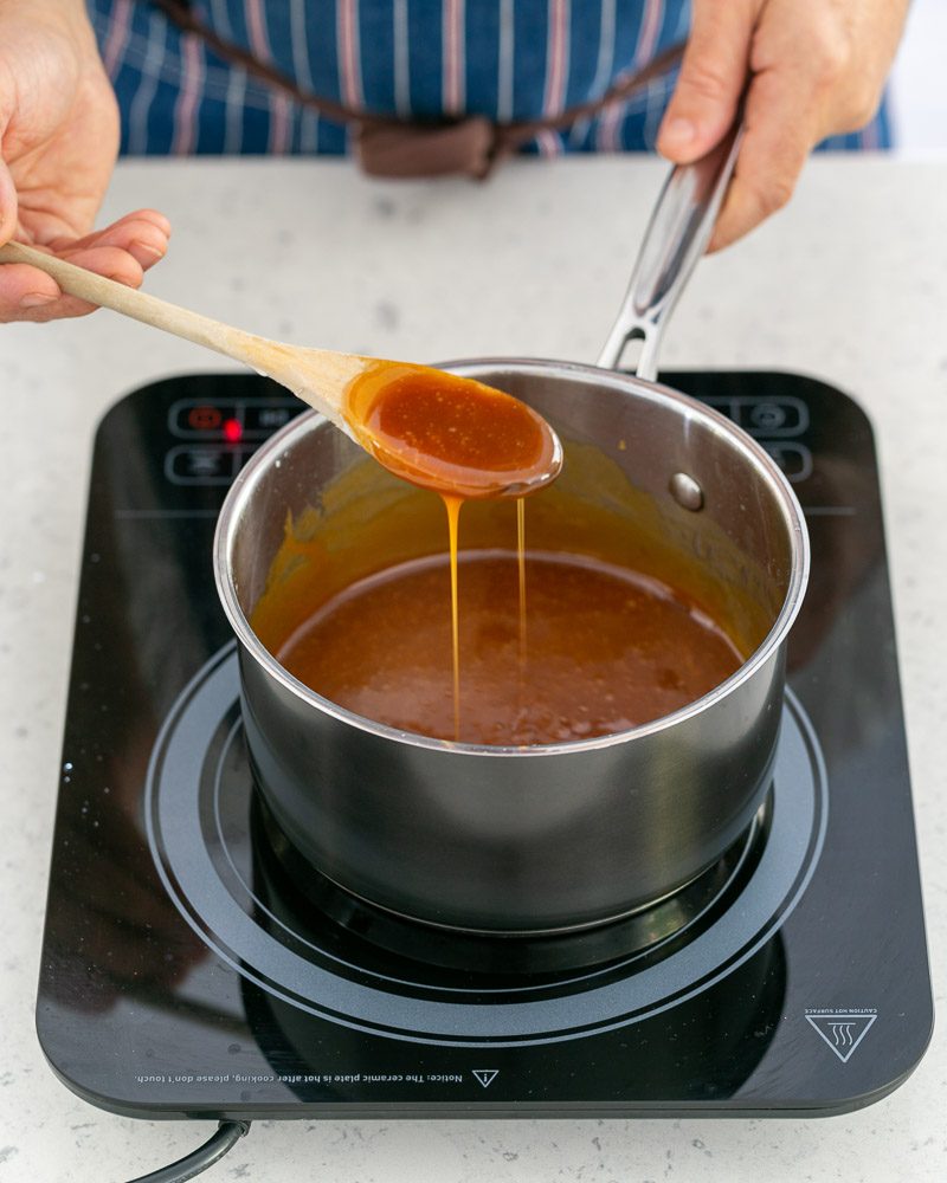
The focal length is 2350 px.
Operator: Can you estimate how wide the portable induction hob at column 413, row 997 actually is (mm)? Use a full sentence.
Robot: The width of the portable induction hob at column 413, row 997 is 269 mm.
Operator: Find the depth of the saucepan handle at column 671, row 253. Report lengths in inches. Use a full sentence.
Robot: Relative to the camera, the saucepan handle at column 671, row 253 sits at a depth of 32.3 in.
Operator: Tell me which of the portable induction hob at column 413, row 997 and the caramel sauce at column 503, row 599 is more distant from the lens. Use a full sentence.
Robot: Measured from the camera, the farther of the portable induction hob at column 413, row 997 and the caramel sauce at column 503, row 599 is the caramel sauce.
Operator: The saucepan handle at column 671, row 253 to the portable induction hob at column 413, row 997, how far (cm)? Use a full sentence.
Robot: The direct distance between the saucepan handle at column 671, row 253 and the portable induction hob at column 413, row 997 works out to 27.8 cm.
